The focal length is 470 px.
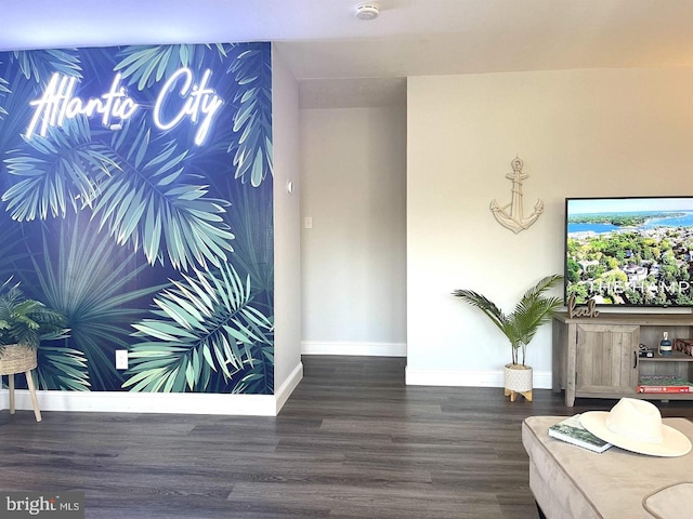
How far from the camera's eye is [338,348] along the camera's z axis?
4.93 metres

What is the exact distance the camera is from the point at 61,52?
321 centimetres

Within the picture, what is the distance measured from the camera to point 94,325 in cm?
326

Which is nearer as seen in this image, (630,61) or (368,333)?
(630,61)

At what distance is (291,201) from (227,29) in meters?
1.28

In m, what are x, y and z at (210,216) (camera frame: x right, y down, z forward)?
(-0.92, -0.29, 3.18)

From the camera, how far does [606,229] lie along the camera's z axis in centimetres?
355

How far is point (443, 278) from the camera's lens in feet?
12.7

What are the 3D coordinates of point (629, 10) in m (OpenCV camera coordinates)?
(1.60, -1.41, 2.65)

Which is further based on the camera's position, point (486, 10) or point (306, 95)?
point (306, 95)

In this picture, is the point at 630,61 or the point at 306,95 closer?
the point at 630,61

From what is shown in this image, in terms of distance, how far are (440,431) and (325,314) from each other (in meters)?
2.27

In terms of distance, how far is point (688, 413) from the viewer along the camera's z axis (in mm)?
3225

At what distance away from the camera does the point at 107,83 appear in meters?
3.20

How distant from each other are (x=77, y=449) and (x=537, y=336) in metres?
3.31

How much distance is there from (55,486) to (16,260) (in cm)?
174

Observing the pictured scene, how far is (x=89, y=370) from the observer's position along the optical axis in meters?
3.28

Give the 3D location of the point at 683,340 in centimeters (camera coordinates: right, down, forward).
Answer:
(253, 61, 352)

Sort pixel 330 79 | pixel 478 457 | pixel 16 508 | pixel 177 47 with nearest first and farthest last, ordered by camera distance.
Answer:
pixel 16 508
pixel 478 457
pixel 177 47
pixel 330 79

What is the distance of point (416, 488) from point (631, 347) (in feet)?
6.65

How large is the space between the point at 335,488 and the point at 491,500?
72 centimetres

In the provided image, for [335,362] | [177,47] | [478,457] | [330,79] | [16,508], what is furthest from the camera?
[335,362]

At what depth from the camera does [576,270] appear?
3602 millimetres
